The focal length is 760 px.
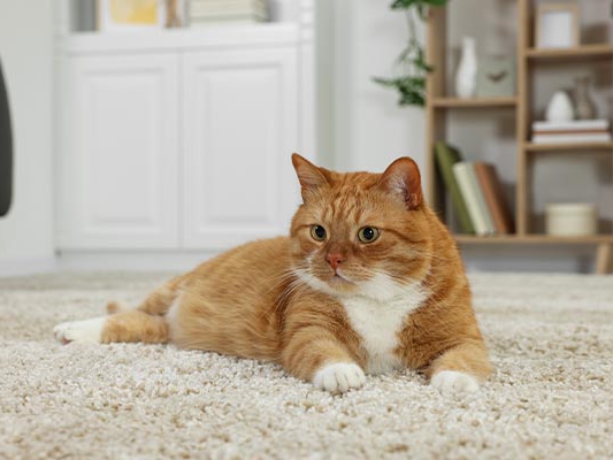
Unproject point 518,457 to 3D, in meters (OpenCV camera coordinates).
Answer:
(0.17, 0.18, 0.60)

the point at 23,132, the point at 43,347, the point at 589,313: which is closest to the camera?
the point at 43,347

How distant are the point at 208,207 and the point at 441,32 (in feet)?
4.10

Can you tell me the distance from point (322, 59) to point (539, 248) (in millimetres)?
1255

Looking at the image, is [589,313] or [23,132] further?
[23,132]

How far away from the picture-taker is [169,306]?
1.21m

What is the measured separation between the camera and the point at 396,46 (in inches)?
136

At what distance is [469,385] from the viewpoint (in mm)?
819

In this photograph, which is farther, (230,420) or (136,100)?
(136,100)

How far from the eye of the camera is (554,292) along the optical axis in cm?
206

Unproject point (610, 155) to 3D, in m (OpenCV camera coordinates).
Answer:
(1.27, -0.31, 3.20)

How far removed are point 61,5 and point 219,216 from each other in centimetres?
117

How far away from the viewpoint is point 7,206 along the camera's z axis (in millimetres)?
2278

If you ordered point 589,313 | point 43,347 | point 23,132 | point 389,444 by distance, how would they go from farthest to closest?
point 23,132, point 589,313, point 43,347, point 389,444

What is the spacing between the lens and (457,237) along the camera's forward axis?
305 cm

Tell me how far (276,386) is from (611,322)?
86 cm

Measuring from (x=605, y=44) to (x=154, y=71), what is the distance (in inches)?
74.9

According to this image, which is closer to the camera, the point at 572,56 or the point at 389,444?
the point at 389,444

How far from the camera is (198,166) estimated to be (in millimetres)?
3283

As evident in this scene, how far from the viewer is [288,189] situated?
3.19m

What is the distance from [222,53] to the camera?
323 centimetres

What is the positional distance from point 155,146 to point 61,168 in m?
0.44

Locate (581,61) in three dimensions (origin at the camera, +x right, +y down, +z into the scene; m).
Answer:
(1.16, -0.71, 3.21)
